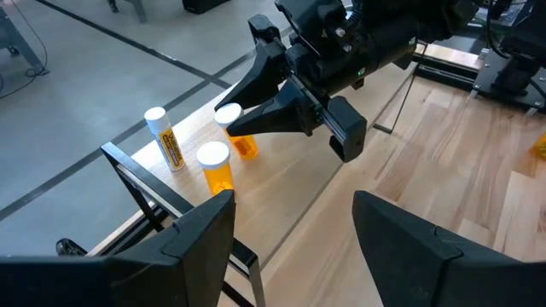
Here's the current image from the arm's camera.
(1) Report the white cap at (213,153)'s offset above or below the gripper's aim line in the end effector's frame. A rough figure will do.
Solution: Down 2 centimetres
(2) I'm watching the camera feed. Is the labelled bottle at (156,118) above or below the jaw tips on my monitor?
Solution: Above
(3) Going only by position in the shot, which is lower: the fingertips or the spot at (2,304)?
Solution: The spot at (2,304)
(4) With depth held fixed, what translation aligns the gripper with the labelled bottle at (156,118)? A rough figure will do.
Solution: Left 12 centimetres / up 0 centimetres
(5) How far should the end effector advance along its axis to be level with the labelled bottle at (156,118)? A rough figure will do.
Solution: 15 centimetres
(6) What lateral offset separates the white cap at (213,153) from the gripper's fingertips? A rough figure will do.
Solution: Left 6 centimetres
